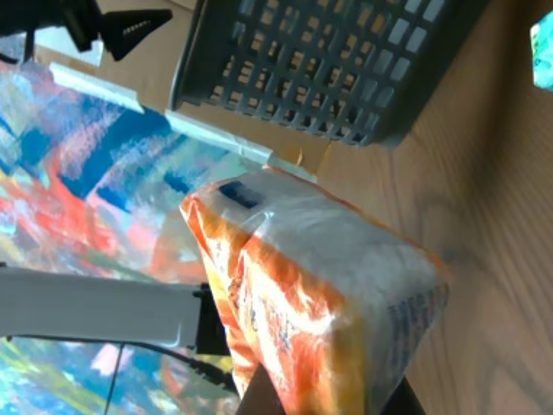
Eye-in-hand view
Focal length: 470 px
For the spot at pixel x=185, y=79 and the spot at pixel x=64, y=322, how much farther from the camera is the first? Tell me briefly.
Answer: 8.6 cm, approximately.
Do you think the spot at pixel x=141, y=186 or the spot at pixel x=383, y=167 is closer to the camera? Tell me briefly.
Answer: The spot at pixel x=383, y=167.
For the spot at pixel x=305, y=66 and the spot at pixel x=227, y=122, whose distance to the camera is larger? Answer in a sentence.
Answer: The spot at pixel x=227, y=122 sits farther back.
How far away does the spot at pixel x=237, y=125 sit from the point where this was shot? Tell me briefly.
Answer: Around 99.2 cm.
